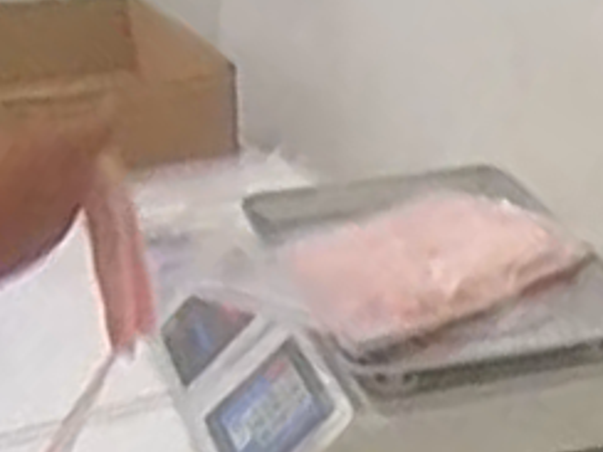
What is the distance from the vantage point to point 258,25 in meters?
2.009

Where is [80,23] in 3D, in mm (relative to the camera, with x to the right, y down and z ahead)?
(-264, -244, 1895)

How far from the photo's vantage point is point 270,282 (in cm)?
119.7

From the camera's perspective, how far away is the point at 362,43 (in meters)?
1.829

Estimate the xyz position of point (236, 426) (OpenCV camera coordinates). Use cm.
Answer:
(-4.6, 14.4, 111.3)

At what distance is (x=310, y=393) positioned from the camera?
1076mm

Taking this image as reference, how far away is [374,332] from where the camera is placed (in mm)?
1075

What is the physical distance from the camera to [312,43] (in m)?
1.920

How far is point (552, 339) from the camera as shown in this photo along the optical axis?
42.76 inches

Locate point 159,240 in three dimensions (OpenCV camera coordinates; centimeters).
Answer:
(-12.7, 1.4, 141.2)

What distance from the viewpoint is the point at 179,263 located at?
143.6 centimetres

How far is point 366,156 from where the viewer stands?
1.763 m
